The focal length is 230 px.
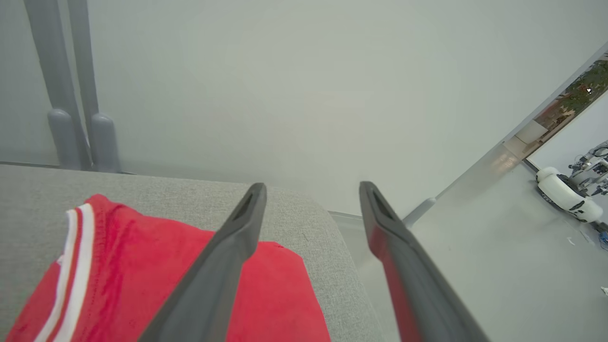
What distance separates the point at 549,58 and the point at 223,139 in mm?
820

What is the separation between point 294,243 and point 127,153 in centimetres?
49.3

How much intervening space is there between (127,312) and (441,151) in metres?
0.793

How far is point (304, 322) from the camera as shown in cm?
19.1

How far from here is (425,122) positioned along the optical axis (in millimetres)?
628

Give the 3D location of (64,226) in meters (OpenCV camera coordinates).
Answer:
(-0.212, 0.051, 0.199)

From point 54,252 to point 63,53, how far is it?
388 mm

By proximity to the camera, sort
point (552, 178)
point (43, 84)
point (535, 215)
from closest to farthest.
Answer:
1. point (43, 84)
2. point (535, 215)
3. point (552, 178)

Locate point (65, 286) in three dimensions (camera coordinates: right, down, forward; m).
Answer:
(-0.138, 0.068, 0.128)

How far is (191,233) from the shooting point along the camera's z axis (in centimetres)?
18.8

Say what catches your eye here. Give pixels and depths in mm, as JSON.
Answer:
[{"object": "garment", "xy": [133, 266], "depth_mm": 157}]

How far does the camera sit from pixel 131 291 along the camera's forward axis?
0.489 feet

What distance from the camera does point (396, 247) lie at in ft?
0.243

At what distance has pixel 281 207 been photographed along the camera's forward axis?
336 mm

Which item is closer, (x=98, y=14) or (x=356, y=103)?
(x=98, y=14)

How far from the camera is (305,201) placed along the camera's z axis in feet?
1.225

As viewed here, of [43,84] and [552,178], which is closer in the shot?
[43,84]

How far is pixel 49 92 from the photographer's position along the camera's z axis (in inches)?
16.08
